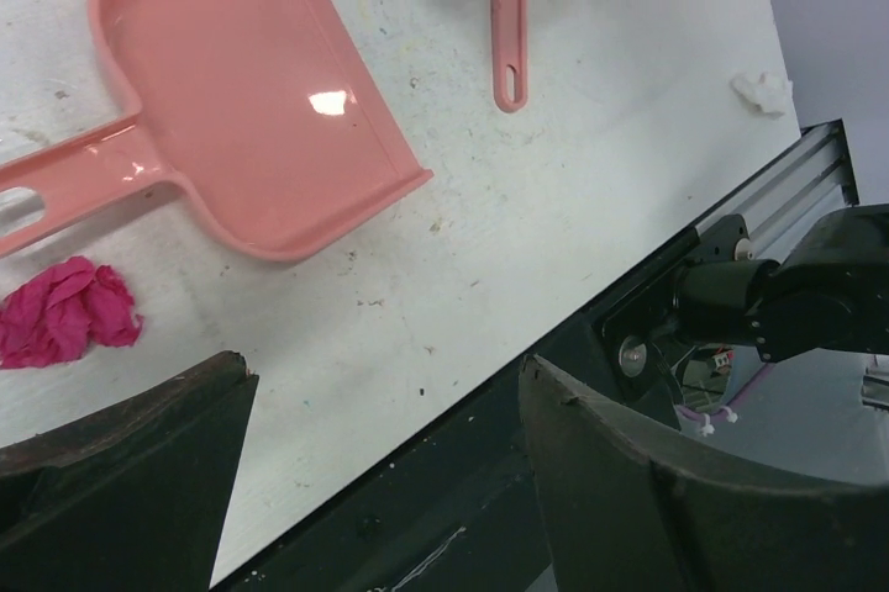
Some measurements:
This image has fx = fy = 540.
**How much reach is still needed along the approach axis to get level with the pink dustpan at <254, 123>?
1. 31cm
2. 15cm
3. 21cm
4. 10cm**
2

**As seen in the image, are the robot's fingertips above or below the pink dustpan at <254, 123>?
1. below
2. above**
1

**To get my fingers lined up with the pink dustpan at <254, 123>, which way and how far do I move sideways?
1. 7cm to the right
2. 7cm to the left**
2

